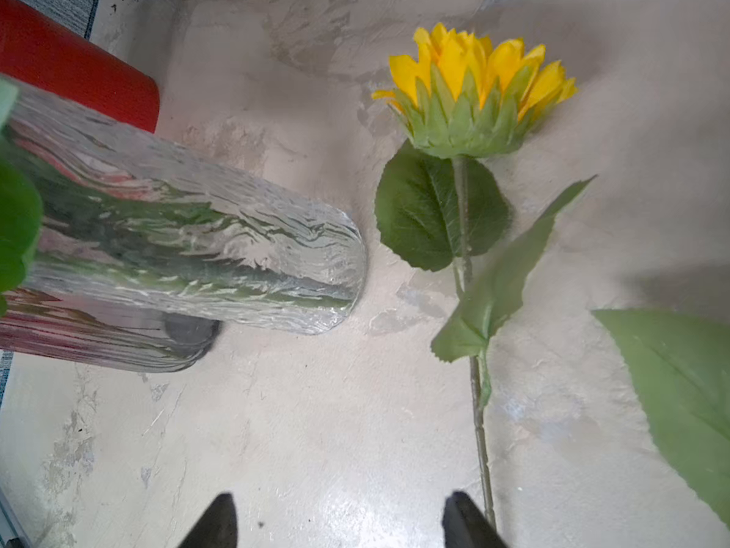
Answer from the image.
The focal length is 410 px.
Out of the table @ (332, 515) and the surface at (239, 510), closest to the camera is the table @ (332, 515).
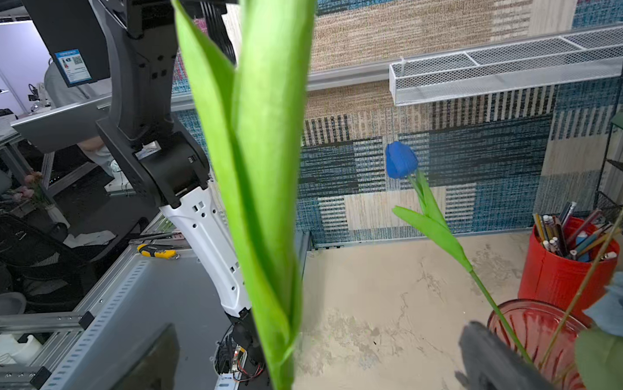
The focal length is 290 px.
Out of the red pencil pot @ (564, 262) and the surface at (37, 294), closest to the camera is the red pencil pot @ (564, 262).
